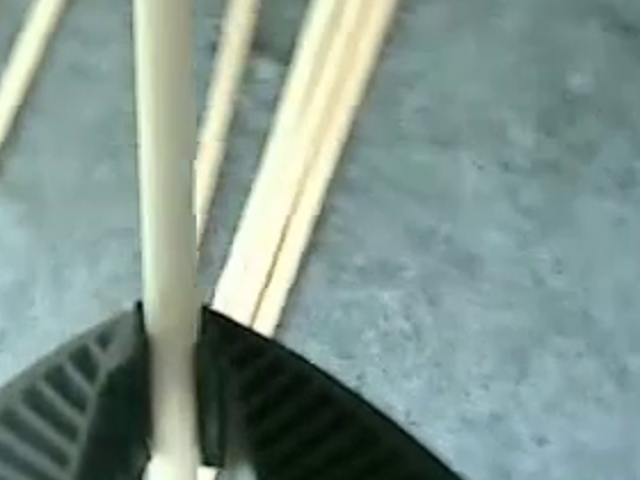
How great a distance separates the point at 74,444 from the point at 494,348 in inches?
6.51

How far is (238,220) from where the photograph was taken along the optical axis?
0.840 feet

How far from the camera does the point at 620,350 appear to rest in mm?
246

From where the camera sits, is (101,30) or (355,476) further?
(101,30)

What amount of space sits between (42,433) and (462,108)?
0.150m

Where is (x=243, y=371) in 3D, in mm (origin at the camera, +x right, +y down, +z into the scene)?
(-9, 15, 117)

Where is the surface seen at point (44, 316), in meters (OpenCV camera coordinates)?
(-0.078, 0.022, 0.289)

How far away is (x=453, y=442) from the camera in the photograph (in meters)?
0.266

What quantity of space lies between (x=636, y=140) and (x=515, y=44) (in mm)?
33

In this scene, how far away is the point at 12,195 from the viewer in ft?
0.906

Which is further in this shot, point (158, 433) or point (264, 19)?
point (264, 19)

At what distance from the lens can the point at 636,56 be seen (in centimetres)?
21.8

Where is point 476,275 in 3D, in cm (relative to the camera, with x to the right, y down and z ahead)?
(3.7, 0.8, 24.7)

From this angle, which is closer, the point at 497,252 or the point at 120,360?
the point at 120,360

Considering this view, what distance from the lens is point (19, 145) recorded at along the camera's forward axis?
10.57 inches

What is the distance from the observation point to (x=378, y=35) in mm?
231

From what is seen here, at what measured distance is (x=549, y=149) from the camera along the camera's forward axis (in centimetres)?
23.1

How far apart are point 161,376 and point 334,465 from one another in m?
0.032

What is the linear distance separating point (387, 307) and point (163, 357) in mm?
136

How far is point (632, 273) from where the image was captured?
0.238 metres
